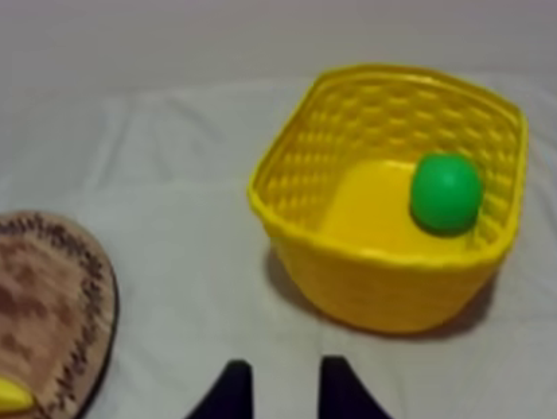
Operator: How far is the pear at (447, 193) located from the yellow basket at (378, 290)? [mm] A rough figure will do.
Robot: 129 millimetres.
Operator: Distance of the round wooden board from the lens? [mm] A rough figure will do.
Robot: 431 millimetres.
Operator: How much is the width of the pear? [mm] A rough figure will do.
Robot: 60 millimetres.
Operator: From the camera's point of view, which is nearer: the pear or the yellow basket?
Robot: The yellow basket.
